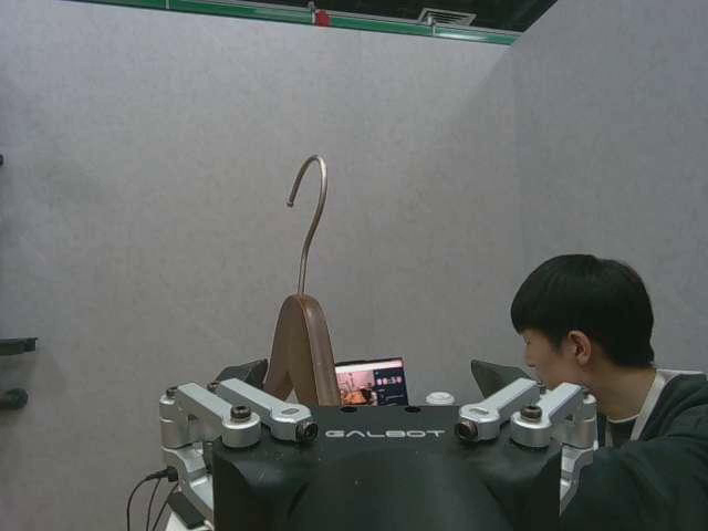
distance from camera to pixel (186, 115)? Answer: Approx. 1423 mm
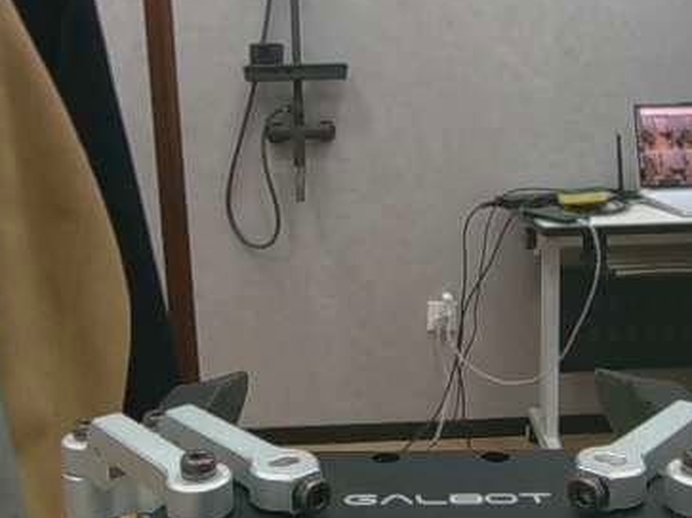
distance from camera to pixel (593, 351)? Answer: Approx. 2020 mm
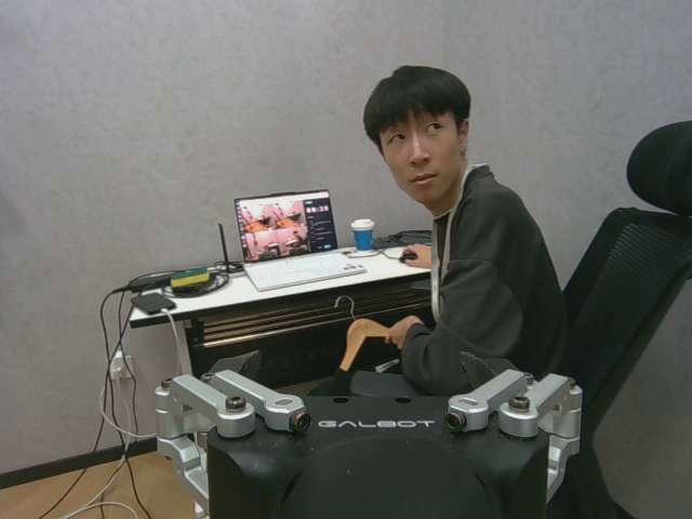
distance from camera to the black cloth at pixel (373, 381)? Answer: Approx. 752 mm
